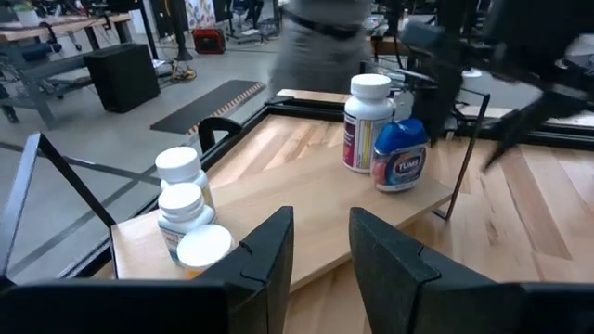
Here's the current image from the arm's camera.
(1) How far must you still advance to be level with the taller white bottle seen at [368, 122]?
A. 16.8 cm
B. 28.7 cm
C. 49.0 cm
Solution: B. 28.7 cm
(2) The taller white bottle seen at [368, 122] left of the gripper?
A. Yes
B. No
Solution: B. No
